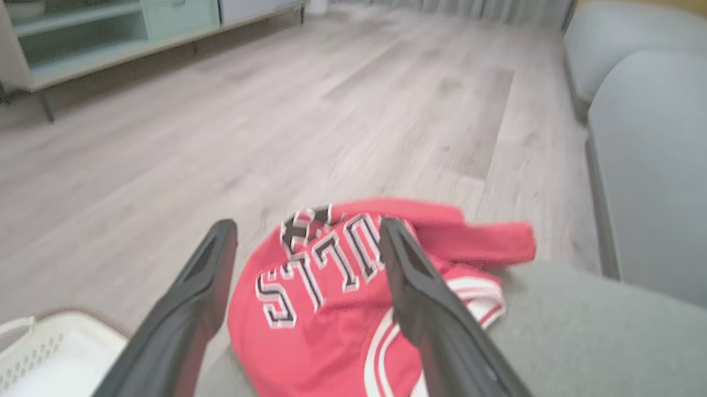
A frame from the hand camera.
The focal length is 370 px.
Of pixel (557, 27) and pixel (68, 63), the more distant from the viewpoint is pixel (557, 27).
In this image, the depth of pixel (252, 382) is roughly 0.24 meters.
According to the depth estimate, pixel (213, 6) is 1.81 meters from the camera.
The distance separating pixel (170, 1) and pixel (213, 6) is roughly 0.29 meters.
